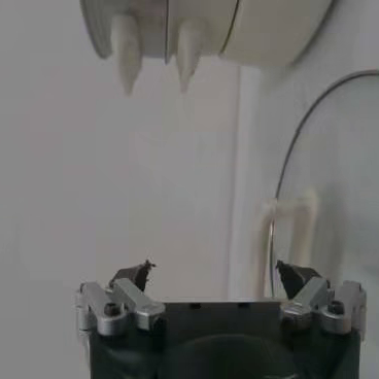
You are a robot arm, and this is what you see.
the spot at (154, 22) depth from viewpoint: 30.0 cm.
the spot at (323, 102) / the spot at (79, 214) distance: 45.8 cm.
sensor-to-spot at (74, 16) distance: 61.1 cm.
